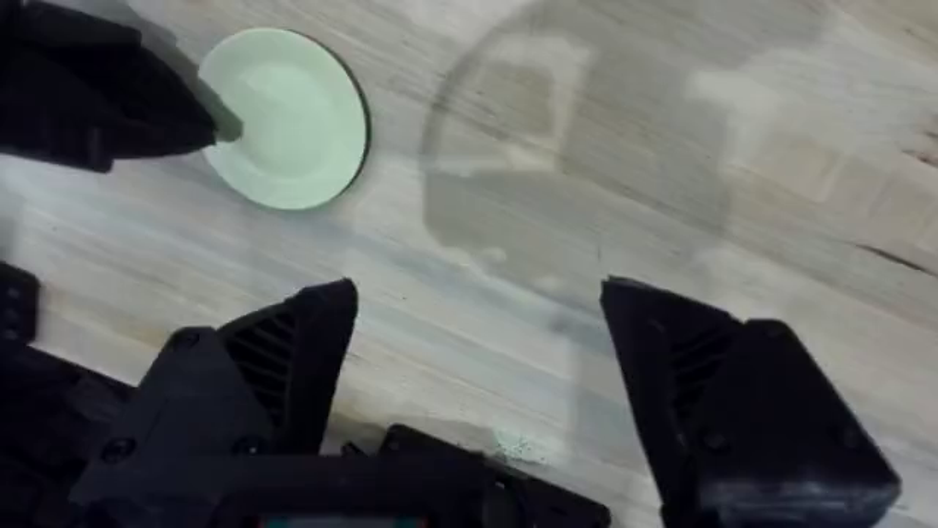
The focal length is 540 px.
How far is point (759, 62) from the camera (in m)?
0.31
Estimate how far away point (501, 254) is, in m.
0.37
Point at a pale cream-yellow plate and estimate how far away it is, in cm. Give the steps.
Location: (286, 119)
Edges: (279, 29), (292, 210)
Apparent size = √((292 - 279)² + (210 - 29)²) = 181 px
Real size ≈ 11.4 cm
Depth = focal length × real size / apparent size = 540 × 11.4 / 181 = 34.0 cm
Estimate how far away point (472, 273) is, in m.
0.38
